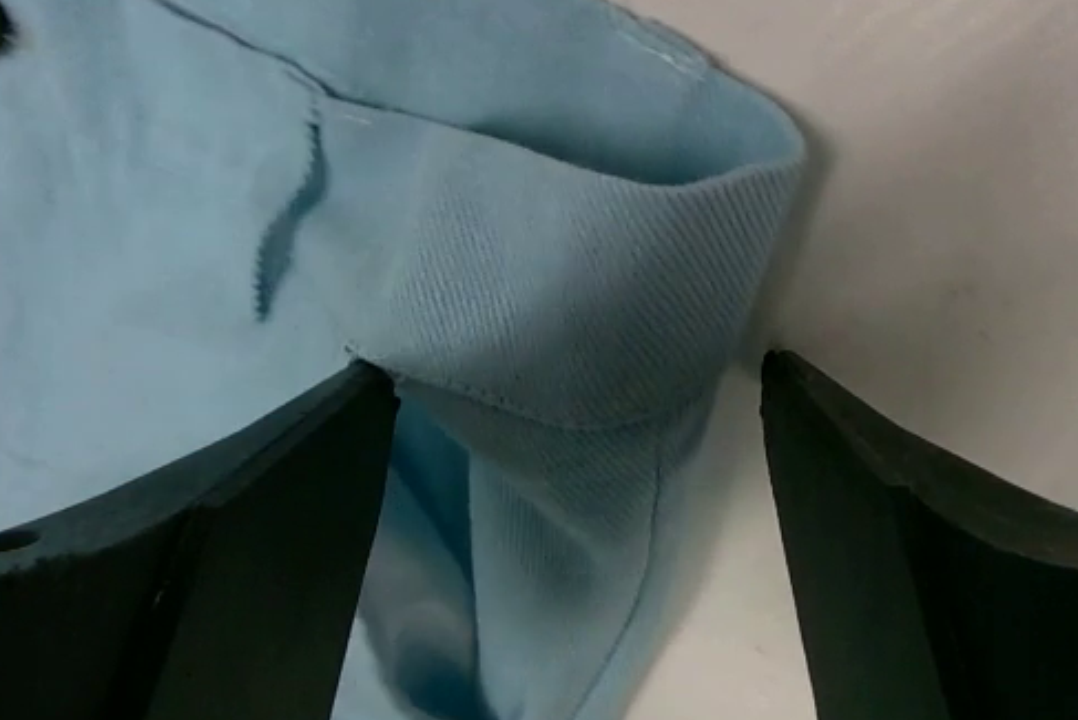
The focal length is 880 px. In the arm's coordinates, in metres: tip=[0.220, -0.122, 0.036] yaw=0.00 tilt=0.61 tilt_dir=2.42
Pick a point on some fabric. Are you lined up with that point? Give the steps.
Fabric: at (291, 127)
Going straight down, the gripper lands at: (580, 371)
Gap right in the picture ~ -0.067 m
Gap up in the picture ~ 0.032 m
Picture right, in the arm's axes = (cos(yaw), sin(yaw)) = (cos(0.00), sin(0.00)) = (1.000, 0.000)
Picture up, in the arm's axes = (-sin(yaw), cos(yaw)) = (0.000, 1.000)
Move = gap right * picture right + gap up * picture up = -0.067 * (1.000, 0.000) + 0.032 * (0.000, 1.000) = (-0.067, 0.032) m
Goal = tip + move = (0.220, -0.122) + (-0.067, 0.032) = (0.153, -0.090) m
Length of the move = sqrt((-0.067)**2 + 0.032**2) = 0.074 m
Lined up (within 0.02 m)? 0.074 >= 0.02, so no
